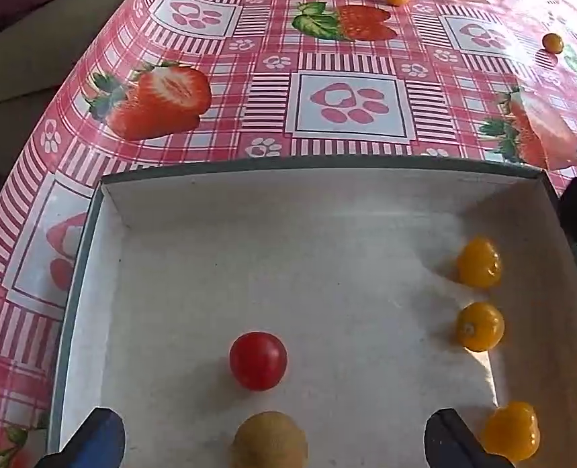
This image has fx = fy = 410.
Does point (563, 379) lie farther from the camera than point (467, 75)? no
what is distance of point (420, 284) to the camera ~6.8 inches
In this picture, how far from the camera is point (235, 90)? ~10.4 inches
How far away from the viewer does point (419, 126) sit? ~9.4 inches
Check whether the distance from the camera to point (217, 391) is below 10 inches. yes
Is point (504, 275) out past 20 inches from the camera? no
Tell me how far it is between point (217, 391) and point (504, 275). ~5.5 inches
